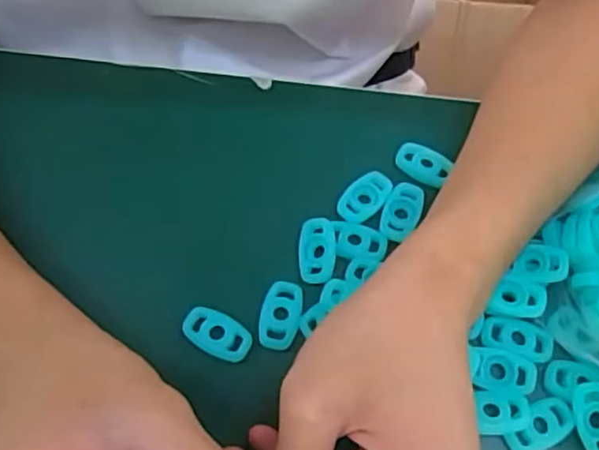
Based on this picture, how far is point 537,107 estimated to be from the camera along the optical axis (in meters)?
0.283

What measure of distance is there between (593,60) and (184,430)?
243 mm

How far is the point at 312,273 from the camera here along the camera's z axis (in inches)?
11.86

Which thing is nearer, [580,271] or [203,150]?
[580,271]

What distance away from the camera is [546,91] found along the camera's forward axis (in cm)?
28.5

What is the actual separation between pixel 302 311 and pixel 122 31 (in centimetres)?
23.5

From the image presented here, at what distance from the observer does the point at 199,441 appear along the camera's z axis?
212 mm

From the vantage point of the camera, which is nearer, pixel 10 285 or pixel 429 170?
pixel 10 285

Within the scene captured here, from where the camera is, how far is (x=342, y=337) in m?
0.219

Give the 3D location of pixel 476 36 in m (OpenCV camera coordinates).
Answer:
(0.295, -0.313, 1.045)

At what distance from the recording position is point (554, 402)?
27.6 cm

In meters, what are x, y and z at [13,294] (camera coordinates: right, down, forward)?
(-0.109, 0.027, 0.239)

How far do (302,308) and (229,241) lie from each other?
0.074 meters

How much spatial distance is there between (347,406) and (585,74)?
0.625 ft

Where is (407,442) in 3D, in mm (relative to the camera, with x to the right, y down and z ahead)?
(34, 69, 199)

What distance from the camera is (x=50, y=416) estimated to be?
200mm

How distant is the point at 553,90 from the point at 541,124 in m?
0.020

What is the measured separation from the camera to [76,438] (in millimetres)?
200

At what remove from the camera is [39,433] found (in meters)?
0.195

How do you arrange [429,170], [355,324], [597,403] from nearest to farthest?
1. [355,324]
2. [597,403]
3. [429,170]

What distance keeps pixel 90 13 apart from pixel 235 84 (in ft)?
0.368

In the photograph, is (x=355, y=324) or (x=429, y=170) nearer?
(x=355, y=324)

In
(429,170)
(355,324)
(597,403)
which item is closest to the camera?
(355,324)
